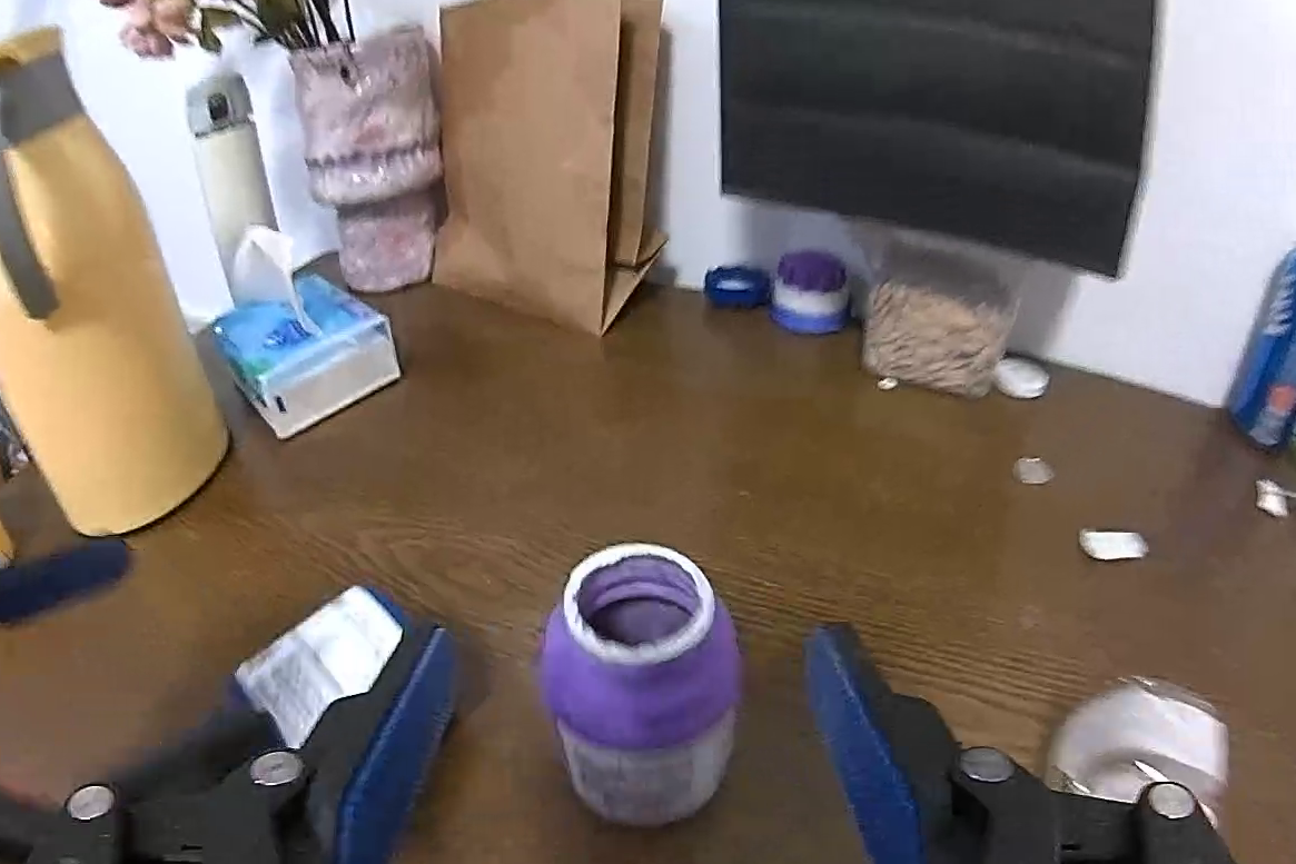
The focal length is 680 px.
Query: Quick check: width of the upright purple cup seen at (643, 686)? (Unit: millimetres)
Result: 60 millimetres wide.
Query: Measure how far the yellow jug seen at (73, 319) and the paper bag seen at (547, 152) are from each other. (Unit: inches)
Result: It comes to 13.7 inches.
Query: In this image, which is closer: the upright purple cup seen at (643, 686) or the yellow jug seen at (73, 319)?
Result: Going with the upright purple cup.
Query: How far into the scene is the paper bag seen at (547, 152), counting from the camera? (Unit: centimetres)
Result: The depth is 47.4 centimetres.
